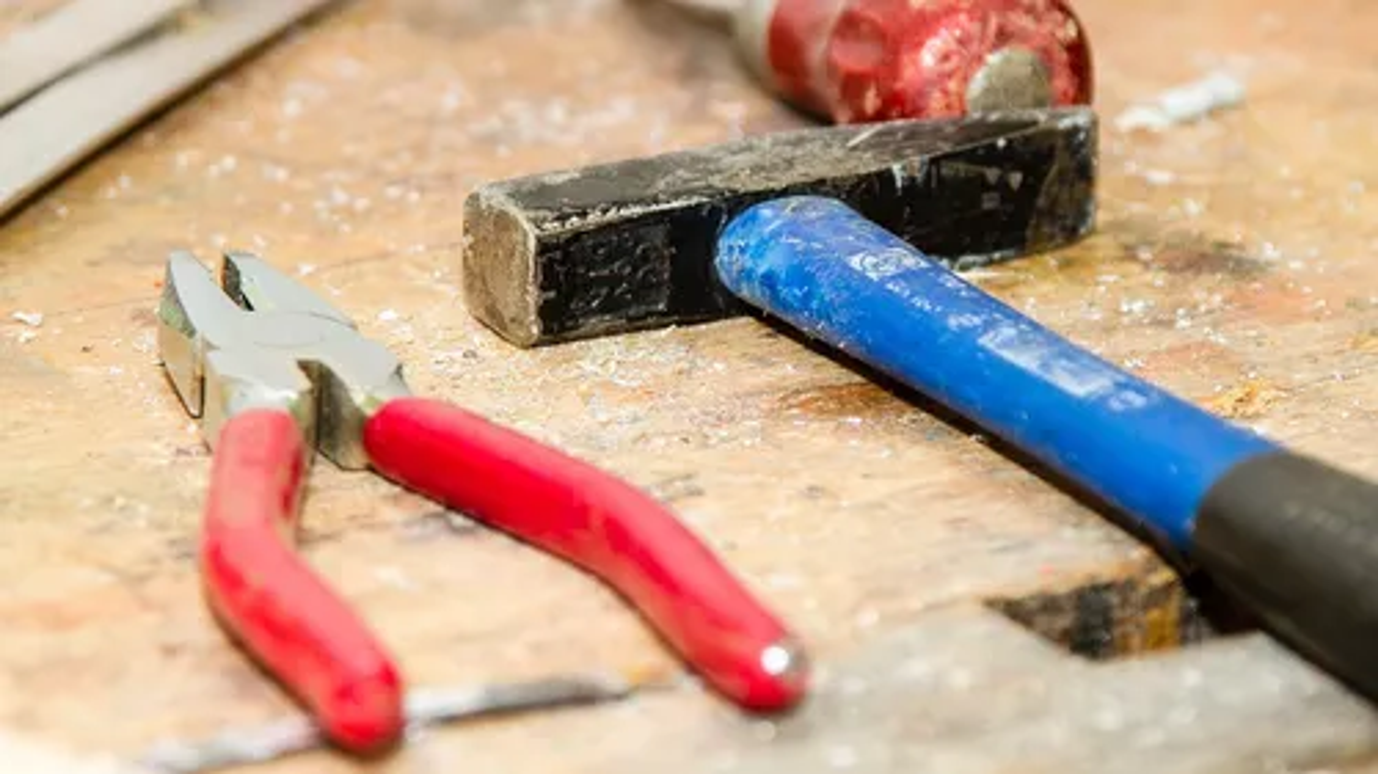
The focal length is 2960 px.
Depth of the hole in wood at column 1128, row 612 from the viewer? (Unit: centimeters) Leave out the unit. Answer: 56.5
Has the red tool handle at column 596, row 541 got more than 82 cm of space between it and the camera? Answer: no
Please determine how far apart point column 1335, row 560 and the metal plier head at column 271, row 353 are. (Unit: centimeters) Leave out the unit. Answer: 21.4
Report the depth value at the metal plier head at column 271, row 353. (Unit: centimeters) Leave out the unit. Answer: 59.3
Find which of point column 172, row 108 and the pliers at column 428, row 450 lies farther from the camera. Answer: point column 172, row 108
